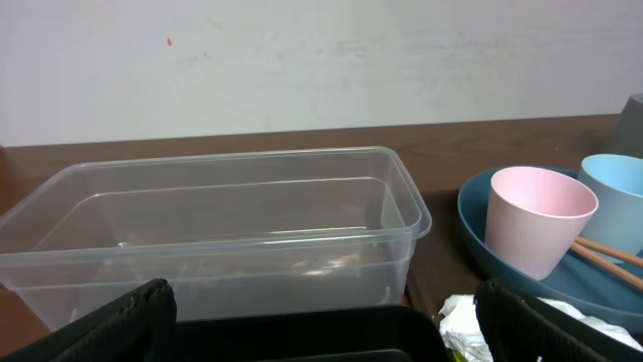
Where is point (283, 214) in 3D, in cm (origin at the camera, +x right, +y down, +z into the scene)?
(-4.3, 3.6, 35.2)

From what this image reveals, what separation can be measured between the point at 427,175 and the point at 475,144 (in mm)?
145

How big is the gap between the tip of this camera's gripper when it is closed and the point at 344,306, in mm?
182

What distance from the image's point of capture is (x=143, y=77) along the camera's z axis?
543 mm

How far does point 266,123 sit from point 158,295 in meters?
0.534

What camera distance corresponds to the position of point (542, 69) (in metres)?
0.583

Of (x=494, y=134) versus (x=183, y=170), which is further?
(x=494, y=134)

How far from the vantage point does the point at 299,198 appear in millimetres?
343

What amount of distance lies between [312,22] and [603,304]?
50.2 centimetres

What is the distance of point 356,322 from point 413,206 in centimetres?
9.4

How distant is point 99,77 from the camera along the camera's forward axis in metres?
0.538

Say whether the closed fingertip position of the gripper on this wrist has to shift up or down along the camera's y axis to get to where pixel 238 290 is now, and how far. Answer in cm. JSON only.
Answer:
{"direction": "down", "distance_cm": 4.7}

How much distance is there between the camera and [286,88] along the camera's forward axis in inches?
22.45

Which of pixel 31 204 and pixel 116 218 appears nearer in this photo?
pixel 31 204

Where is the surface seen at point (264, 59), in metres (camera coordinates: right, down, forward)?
(-0.099, -0.203, 0.543)

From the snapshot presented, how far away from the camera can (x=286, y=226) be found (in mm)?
360

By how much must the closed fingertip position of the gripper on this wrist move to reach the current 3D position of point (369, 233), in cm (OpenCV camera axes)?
(3.1, 0.1, 12.4)

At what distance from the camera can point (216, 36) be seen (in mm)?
519

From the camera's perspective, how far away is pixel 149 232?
351 mm

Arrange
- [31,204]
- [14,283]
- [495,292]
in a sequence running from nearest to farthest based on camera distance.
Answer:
1. [495,292]
2. [14,283]
3. [31,204]

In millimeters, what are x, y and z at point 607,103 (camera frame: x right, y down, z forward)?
(548, -152, 624)

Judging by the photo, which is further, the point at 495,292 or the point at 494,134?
the point at 494,134

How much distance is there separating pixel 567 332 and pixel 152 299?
95 millimetres

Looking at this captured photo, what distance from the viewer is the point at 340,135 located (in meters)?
0.592

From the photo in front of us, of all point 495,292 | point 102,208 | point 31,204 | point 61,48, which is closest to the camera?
point 495,292

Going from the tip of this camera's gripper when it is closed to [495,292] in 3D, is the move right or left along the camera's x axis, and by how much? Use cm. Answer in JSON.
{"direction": "right", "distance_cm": 4.8}

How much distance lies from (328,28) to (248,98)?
0.178 metres
